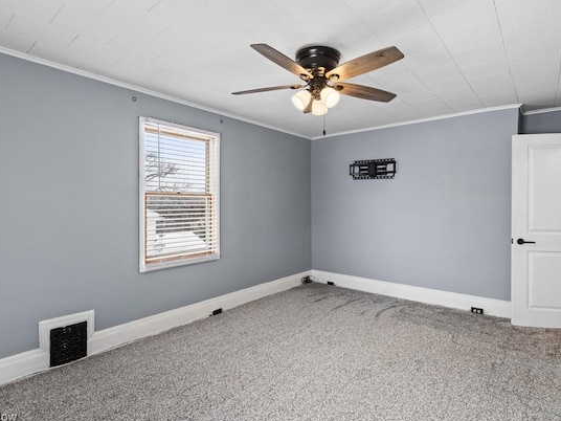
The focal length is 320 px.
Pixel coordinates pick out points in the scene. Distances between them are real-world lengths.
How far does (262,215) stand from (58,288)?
2508 mm

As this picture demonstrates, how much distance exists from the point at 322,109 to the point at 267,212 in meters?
2.49

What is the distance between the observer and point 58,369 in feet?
8.77

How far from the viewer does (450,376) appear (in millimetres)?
2445

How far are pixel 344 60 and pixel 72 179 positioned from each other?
248 cm

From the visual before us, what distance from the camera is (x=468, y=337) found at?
10.3 feet

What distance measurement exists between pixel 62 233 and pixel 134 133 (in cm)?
112

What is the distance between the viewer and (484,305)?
3824mm

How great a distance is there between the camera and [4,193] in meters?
2.51

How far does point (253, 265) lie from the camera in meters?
4.48

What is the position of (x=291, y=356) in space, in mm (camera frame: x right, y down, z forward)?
(100, 1278, 2840)

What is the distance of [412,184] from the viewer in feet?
14.5

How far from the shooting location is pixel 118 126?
3.13 metres

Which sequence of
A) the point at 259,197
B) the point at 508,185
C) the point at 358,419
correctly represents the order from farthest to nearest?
the point at 259,197, the point at 508,185, the point at 358,419

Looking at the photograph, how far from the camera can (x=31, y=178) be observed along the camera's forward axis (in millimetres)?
2629

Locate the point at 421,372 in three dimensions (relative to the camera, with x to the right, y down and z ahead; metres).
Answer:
(1.12, 1.28, 2.52)

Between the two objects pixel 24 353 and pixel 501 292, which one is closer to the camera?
pixel 24 353

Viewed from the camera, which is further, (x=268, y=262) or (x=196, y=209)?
(x=268, y=262)

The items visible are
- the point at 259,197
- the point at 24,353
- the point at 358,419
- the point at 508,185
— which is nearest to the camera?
the point at 358,419

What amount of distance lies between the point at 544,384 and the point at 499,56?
2479 millimetres

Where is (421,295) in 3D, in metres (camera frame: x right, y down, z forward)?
(1.91, 1.16, 4.31)

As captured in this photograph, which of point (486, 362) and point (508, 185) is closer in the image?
point (486, 362)

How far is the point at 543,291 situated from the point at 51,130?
5.03 meters
